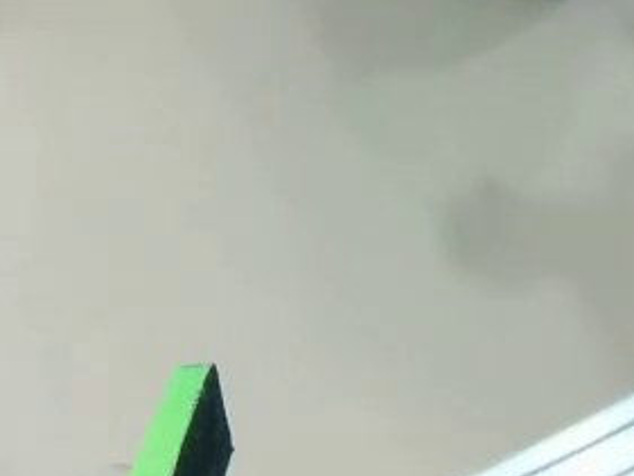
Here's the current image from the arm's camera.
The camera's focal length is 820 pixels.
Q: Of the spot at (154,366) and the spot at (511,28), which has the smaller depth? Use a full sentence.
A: Of the two, the spot at (154,366) and the spot at (511,28), the one nearest the camera is the spot at (511,28).
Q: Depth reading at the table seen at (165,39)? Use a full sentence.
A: The table seen at (165,39) lies at roughly 41.7 centimeters from the camera.
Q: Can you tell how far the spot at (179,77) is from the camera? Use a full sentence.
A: The z-distance from the camera to the spot at (179,77) is 41.7 centimeters.
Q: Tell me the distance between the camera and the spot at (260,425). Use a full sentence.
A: The distance between the lens and the spot at (260,425) is 43.1 centimeters.
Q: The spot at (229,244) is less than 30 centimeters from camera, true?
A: no
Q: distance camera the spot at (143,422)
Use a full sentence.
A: Relative to the camera, the spot at (143,422) sits at a depth of 45.0 centimeters.
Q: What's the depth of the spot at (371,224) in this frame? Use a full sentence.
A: The spot at (371,224) lies at roughly 40.0 centimeters from the camera.
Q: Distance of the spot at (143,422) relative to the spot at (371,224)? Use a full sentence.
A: The distance separating the spot at (371,224) and the spot at (143,422) is roughly 17.5 centimeters.
